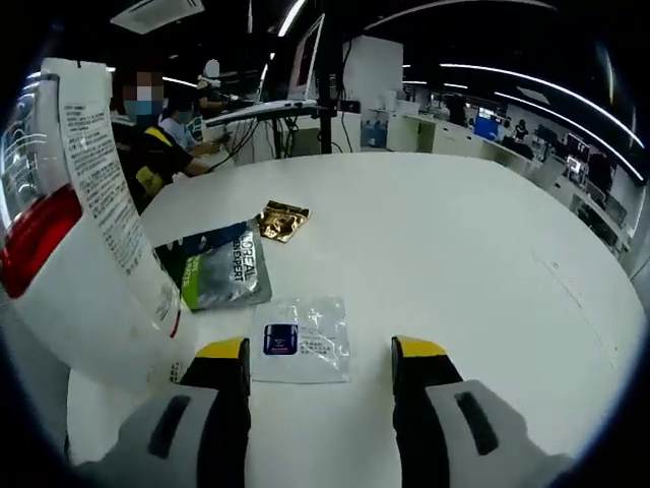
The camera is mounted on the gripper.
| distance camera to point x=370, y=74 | 303 cm. |
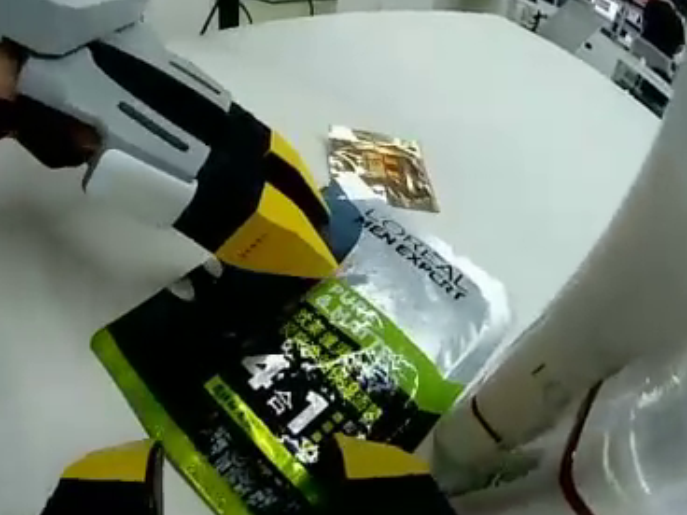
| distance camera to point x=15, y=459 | 9 cm. |
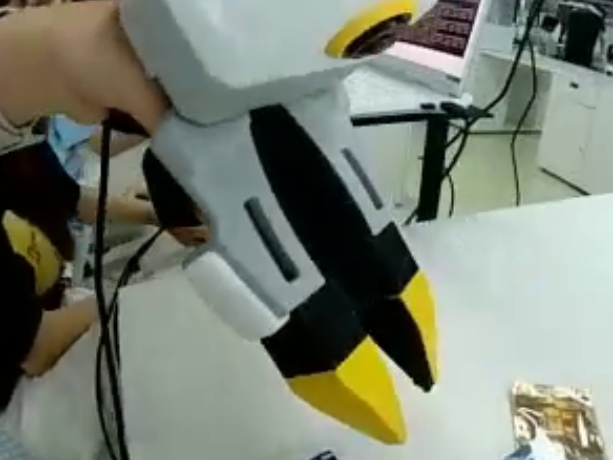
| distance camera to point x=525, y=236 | 45 cm. |
